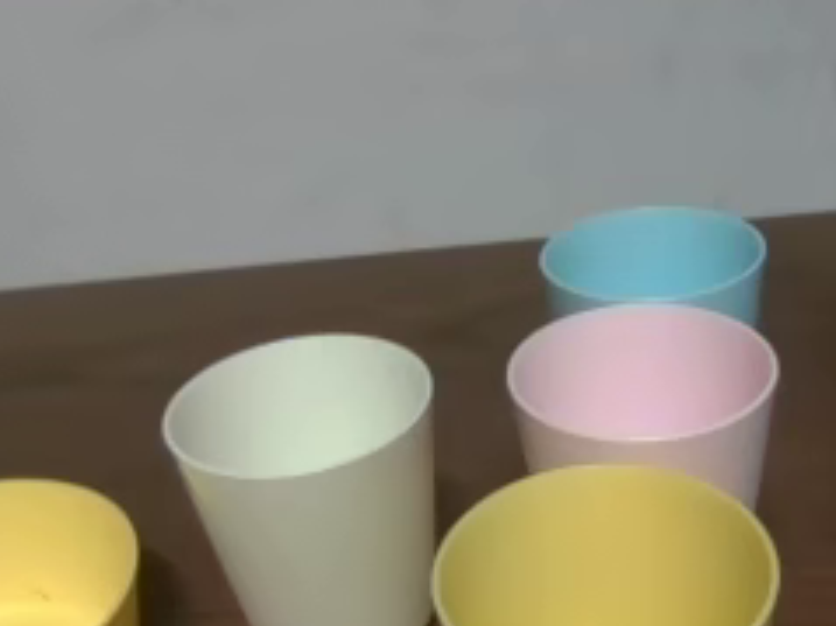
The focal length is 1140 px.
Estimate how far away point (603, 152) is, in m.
0.591
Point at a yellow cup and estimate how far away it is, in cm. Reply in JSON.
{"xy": [606, 571], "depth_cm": 29.4}
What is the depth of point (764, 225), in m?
0.601
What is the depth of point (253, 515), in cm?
30.0
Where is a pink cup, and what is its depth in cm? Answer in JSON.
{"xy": [645, 379], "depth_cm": 35.6}
